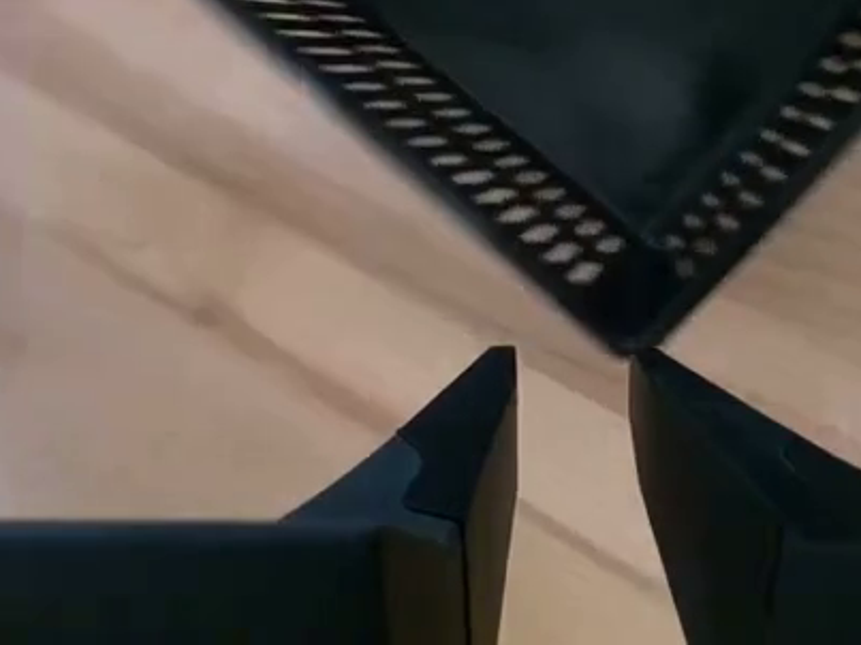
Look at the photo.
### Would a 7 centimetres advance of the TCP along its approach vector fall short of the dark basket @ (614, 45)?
Yes.

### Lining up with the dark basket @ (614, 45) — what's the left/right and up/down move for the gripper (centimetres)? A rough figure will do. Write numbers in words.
Right: two centimetres; up: five centimetres.

